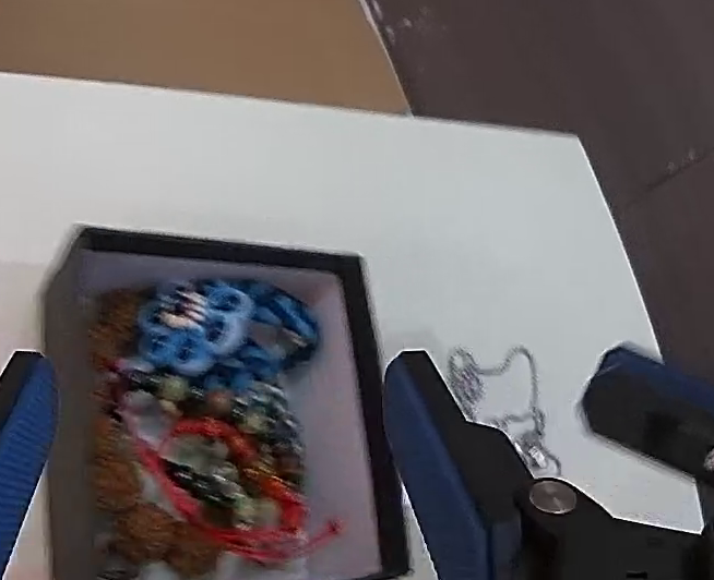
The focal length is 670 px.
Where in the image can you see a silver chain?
(501, 397)

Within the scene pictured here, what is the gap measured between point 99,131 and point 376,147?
0.495ft

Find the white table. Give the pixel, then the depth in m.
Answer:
[212, 162], 0.289 m

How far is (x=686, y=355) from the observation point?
2.486ft

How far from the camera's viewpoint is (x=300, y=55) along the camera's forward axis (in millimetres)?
1007

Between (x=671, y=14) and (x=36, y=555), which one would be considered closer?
(x=36, y=555)

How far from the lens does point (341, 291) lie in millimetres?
241

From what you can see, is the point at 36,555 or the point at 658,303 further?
the point at 658,303

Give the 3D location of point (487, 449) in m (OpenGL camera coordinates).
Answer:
(0.020, -0.023, -0.096)

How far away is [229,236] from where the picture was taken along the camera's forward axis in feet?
0.924

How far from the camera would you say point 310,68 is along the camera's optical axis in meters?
1.006

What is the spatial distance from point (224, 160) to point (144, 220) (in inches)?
2.08

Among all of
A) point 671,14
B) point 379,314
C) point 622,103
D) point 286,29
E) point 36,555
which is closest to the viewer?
point 36,555

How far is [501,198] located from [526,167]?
4.4 cm

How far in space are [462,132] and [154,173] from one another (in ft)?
0.679

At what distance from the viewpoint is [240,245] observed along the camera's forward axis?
21.6 centimetres

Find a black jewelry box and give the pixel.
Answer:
(370,413)

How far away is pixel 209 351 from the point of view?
8.19 inches

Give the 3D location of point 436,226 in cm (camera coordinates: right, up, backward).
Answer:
(4.3, 3.3, -35.9)

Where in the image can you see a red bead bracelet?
[234,479]

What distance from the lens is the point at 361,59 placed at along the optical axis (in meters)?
1.085
